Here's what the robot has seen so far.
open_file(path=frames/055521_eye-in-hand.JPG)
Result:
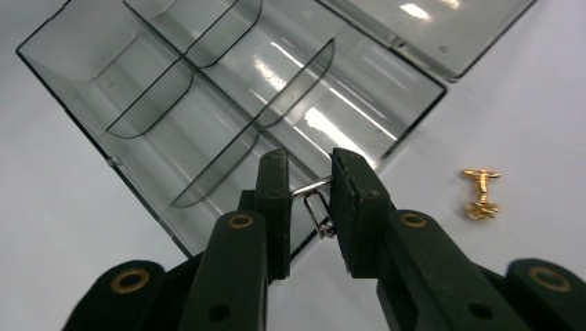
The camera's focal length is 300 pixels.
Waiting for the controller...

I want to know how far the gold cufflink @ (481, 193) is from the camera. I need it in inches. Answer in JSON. {"estimate_in": 5.8}
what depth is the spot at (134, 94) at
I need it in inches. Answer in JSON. {"estimate_in": 7.6}
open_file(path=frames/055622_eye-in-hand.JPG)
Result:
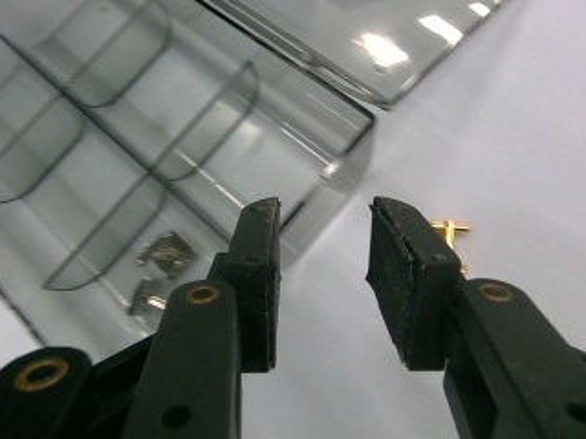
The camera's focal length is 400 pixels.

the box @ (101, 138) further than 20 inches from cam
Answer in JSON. {"estimate": false}
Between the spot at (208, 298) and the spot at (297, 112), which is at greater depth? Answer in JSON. {"estimate": "spot at (297, 112)"}
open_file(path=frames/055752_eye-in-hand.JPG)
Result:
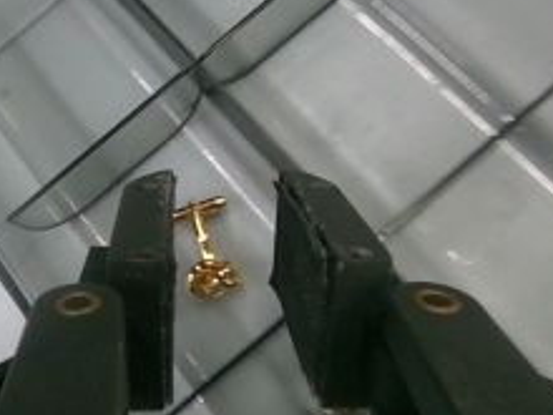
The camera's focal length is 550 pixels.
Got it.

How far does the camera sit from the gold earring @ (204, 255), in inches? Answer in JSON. {"estimate_in": 5.6}
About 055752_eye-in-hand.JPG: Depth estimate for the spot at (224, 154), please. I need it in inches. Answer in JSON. {"estimate_in": 5.8}
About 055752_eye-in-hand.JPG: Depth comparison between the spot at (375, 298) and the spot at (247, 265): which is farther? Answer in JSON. {"estimate": "spot at (247, 265)"}
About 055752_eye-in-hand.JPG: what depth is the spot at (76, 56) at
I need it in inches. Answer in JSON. {"estimate_in": 6.1}
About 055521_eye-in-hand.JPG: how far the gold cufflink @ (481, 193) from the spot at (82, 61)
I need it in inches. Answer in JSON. {"estimate_in": 9.6}
